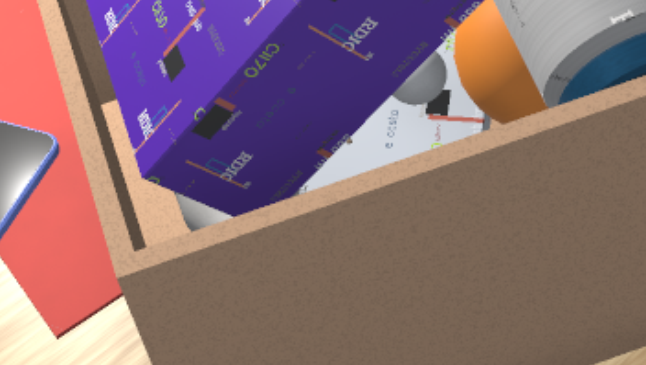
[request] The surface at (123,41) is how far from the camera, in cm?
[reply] 43.1 cm
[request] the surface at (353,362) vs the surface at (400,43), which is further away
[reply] The surface at (353,362)
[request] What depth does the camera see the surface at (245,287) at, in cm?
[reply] 40.0 cm
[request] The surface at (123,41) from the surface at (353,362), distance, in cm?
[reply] 15.5 cm
